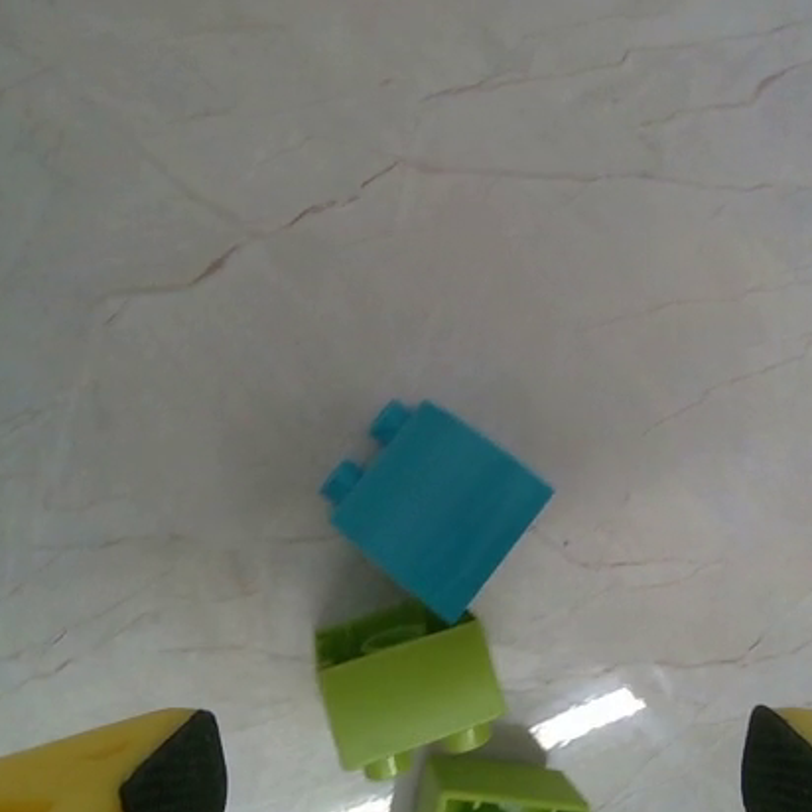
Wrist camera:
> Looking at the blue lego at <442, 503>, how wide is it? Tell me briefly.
Best guess: 3.2 centimeters.
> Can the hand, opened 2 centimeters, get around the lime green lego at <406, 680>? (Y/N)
N
